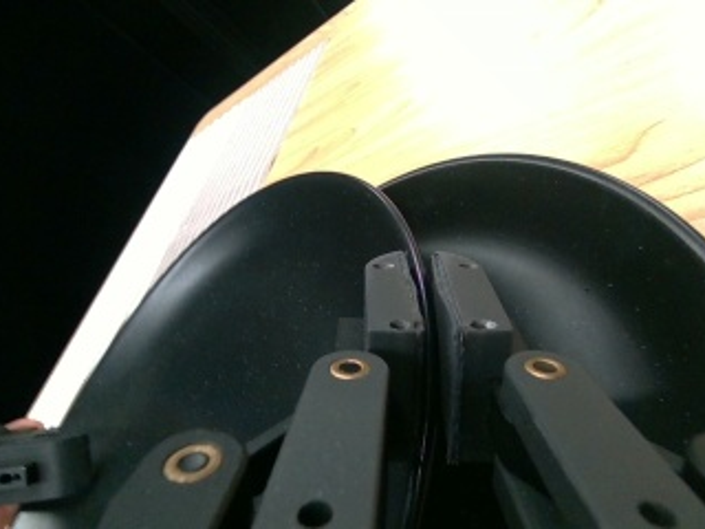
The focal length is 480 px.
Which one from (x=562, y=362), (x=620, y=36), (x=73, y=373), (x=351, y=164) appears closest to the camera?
(x=562, y=362)

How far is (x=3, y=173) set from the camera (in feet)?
3.472

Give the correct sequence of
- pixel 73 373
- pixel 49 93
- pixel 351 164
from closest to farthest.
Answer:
pixel 351 164 → pixel 73 373 → pixel 49 93

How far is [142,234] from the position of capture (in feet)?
1.968

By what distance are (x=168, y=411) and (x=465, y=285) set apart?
17.3 centimetres

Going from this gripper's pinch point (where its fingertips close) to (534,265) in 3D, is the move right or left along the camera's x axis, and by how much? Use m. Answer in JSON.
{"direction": "right", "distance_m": 0.040}

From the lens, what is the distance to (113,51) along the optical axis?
3.823 ft

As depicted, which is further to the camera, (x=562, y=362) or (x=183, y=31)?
(x=183, y=31)

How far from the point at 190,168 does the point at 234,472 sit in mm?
607

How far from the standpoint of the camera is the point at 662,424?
0.278 feet

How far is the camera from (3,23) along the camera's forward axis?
1033 mm

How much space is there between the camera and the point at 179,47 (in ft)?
4.162

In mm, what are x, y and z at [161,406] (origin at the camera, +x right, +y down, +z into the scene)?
(-85, 64, 219)

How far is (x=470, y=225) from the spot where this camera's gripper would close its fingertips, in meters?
0.060

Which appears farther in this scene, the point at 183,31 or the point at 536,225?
the point at 183,31

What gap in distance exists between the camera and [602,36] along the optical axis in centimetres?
20.9

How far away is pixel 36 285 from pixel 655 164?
4.145 ft

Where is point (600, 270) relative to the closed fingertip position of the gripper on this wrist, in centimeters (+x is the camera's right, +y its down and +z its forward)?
(5.0, -0.5, 1.2)

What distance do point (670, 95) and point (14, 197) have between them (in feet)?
4.079

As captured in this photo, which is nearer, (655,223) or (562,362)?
(562,362)

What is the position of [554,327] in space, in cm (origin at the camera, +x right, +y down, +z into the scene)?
(5.5, 1.7, 12.8)

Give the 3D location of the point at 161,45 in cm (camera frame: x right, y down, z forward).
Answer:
(-48.1, -55.6, 123.6)

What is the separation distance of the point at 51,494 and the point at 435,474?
0.609ft

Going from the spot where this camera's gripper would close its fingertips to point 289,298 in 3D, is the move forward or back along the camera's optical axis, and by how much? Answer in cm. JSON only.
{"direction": "forward", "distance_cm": 8.3}

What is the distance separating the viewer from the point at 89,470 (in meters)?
0.207

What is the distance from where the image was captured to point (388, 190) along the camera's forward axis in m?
0.187

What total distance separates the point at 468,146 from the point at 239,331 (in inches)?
5.54
